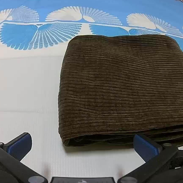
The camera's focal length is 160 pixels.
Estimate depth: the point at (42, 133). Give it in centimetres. 26.0 cm
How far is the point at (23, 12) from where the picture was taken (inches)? 21.8 in
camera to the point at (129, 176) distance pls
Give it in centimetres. 6.3 cm
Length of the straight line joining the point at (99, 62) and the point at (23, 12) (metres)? 0.469 m
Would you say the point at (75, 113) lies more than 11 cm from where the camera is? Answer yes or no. yes
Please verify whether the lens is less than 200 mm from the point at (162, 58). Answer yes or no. no
